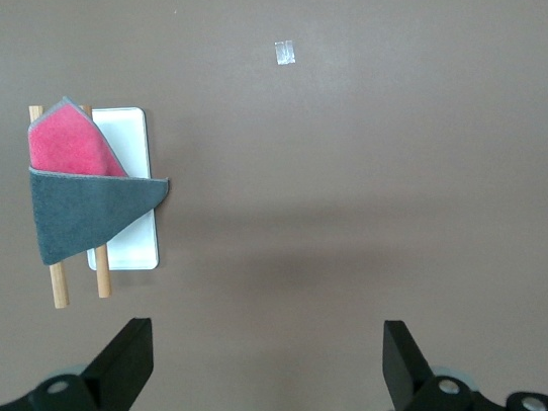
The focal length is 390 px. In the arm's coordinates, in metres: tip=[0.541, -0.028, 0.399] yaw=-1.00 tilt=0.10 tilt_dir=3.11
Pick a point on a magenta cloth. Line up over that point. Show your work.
Magenta cloth: pixel (67, 144)
Where the gripper would land: (303, 174)
Offset right in the picture ≈ -0.265 m
Offset up in the picture ≈ 0.058 m
Picture right, in the arm's axes = (cos(yaw), sin(yaw)) = (cos(-1.00), sin(-1.00)) = (0.540, -0.841)
Picture up, in the arm's axes = (-sin(yaw), cos(yaw)) = (0.841, 0.540)
Move = offset right · picture right + offset up · picture up = -0.265 · (0.540, -0.841) + 0.058 · (0.841, 0.540) = (-0.094, 0.254) m
New position = tip + move = (0.541, -0.028) + (-0.094, 0.254) = (0.447, 0.226) m
Length of the move = √((-0.094)² + 0.254²) = 0.271 m
Lined up before the move (within 0.02 m)? 0.271 ≥ 0.02, so no
